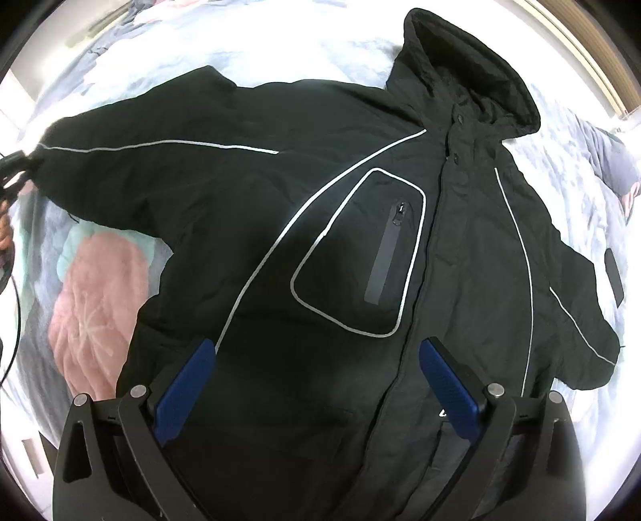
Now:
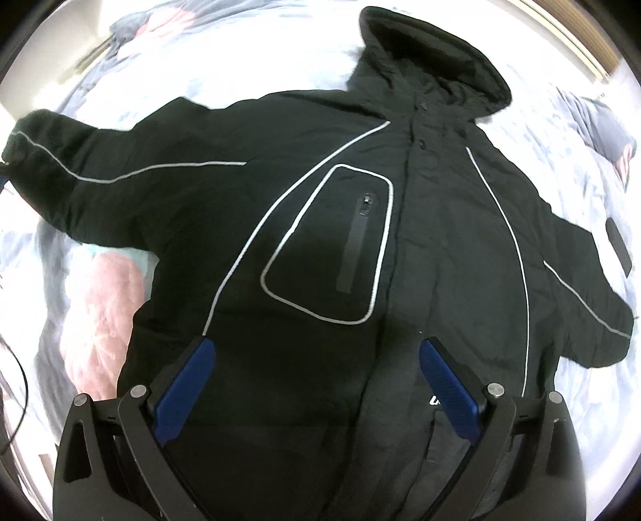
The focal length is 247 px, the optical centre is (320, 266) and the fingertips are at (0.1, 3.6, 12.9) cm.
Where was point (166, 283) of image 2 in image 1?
[180, 279]
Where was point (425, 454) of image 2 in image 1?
[430, 462]
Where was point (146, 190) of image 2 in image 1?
[162, 168]
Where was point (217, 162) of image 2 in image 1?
[246, 146]
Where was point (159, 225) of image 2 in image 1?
[175, 212]
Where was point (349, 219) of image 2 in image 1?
[382, 227]
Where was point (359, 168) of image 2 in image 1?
[395, 174]
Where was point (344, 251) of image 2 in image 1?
[375, 260]
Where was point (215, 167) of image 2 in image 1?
[243, 152]
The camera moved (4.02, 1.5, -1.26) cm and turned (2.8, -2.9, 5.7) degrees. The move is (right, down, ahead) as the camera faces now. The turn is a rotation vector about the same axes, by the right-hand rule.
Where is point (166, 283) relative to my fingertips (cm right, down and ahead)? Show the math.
Same point in image 1: (180, 279)
Lens distortion: too large to triangulate
Depth ≈ 20.9 cm
Right of the camera ≈ -15.2 cm
Down from the camera ≈ 1.7 cm
From the fingertips = (right, down, depth) − fingertips = (-15.2, 1.7, 20.9) − (0.1, 3.6, 12.9) = (-15.3, -1.9, 8.0) cm
If I closed now, would that point be between the fingertips? no
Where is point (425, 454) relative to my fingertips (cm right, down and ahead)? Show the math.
Same point in image 1: (430, 462)
Lens distortion: too large to triangulate
Depth ≈ 18.4 cm
Right of the camera ≈ 11.1 cm
Down from the camera ≈ 19.8 cm
From the fingertips = (right, down, depth) − fingertips = (11.1, 19.8, 18.4) − (0.1, 3.6, 12.9) = (11.0, 16.2, 5.5) cm
If I closed now, would that point be between the fingertips? no
